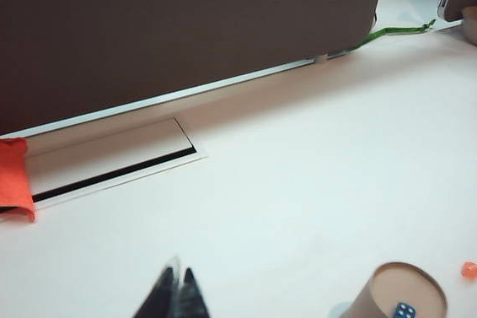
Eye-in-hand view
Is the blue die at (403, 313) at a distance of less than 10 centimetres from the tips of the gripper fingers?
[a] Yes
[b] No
b
